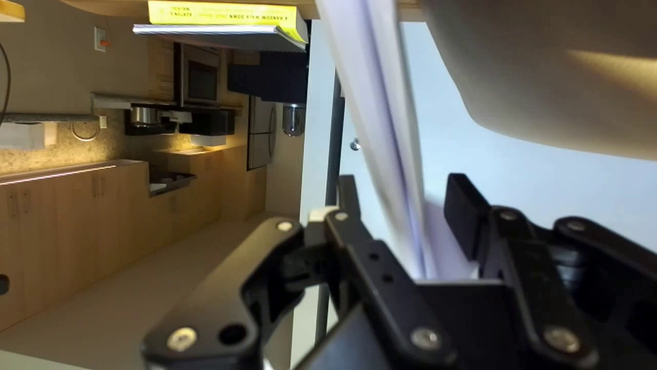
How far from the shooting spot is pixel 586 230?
116mm

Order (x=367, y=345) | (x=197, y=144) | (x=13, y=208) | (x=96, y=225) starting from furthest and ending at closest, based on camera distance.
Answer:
(x=197, y=144) → (x=96, y=225) → (x=13, y=208) → (x=367, y=345)

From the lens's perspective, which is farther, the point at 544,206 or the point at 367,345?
the point at 544,206

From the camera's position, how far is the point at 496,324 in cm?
9.1

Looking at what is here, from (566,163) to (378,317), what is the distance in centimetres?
184.6

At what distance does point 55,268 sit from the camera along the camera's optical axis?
298.5 centimetres

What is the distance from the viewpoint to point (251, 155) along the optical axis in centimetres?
494.3

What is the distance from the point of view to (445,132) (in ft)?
5.504

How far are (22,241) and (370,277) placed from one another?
137.45 inches

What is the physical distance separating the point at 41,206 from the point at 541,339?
3549 mm

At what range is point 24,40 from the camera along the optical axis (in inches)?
107.34

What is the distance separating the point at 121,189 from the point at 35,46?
130.2cm

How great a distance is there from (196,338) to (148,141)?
4337 millimetres

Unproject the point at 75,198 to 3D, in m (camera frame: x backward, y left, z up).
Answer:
(-3.092, 2.088, -0.096)

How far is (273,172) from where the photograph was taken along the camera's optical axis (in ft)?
17.218

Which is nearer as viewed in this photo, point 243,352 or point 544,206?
point 243,352

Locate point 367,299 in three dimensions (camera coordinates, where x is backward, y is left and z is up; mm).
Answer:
(-88, -9, -27)

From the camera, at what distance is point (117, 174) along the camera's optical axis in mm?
3446

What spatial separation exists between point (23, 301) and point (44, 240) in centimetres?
45.4

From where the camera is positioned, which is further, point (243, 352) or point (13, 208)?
point (13, 208)

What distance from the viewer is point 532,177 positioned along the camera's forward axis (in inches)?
64.82

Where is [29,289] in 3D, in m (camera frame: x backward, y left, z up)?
(-2.820, 2.253, -0.768)

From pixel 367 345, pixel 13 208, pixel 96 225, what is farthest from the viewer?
pixel 96 225
